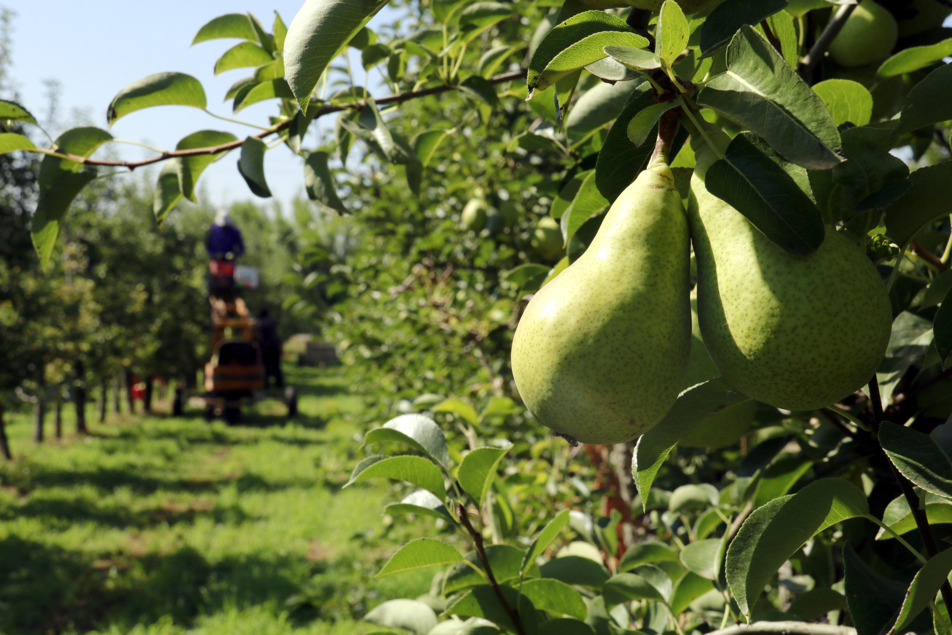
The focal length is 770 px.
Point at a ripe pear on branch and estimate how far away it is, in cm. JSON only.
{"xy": [612, 320], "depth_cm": 30.1}
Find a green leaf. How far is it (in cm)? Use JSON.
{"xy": [774, 102], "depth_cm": 27.6}
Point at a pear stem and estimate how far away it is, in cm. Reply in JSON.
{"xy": [664, 138], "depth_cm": 32.7}
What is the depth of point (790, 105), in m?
0.274
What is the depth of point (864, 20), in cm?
47.1
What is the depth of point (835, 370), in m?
0.290
